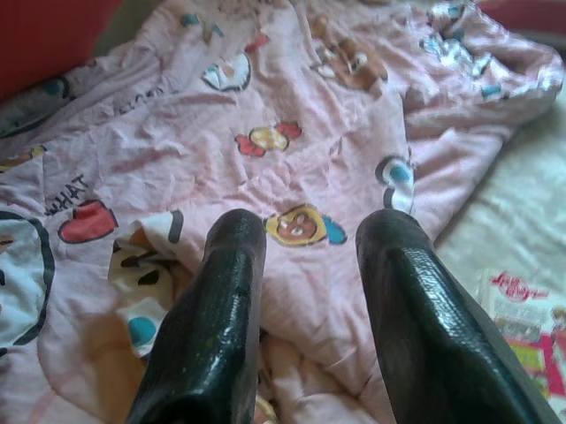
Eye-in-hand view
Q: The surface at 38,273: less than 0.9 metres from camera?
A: Yep.
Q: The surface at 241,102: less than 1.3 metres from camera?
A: Yep.
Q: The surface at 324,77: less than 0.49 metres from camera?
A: Nope.
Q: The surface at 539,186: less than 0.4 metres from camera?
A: Nope.
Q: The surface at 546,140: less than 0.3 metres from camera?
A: Nope.
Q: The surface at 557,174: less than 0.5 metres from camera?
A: Nope.
